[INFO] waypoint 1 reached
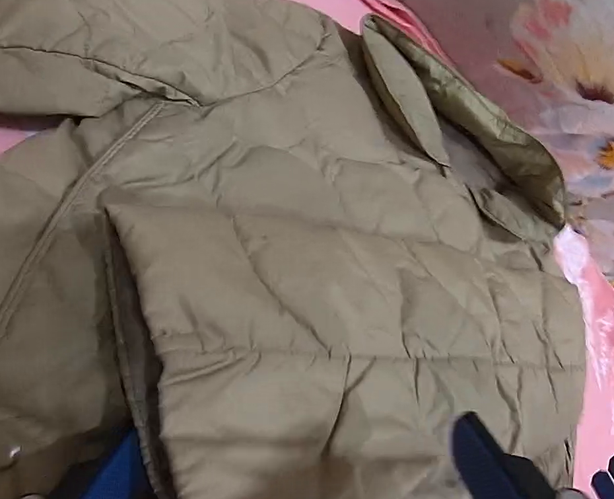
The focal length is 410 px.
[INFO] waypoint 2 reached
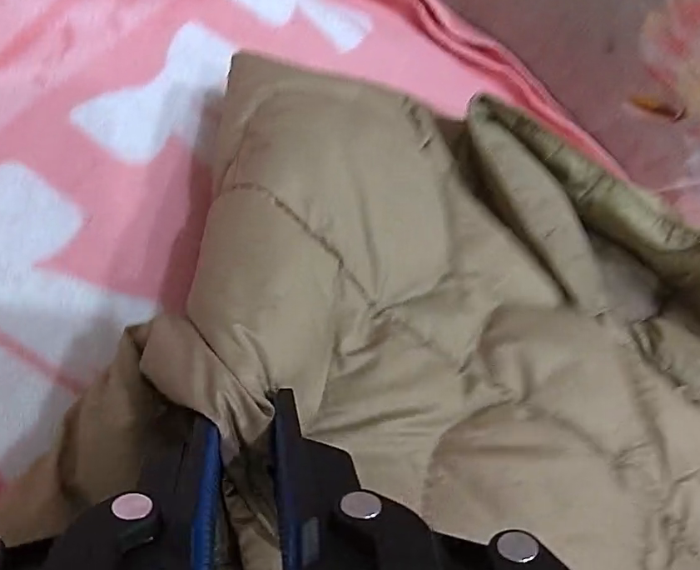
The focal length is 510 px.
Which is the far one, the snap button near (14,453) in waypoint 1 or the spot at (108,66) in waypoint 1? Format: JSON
{"value": "spot at (108,66) in waypoint 1"}
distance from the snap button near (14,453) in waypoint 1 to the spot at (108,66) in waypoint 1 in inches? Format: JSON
{"value_in": 6.2}
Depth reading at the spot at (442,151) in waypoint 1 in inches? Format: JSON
{"value_in": 12.5}
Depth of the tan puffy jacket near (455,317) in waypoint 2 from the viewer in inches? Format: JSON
{"value_in": 7.3}
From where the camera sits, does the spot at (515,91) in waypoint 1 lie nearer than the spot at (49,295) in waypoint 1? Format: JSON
{"value": false}
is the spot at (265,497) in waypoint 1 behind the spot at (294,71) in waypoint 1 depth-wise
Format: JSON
{"value": false}
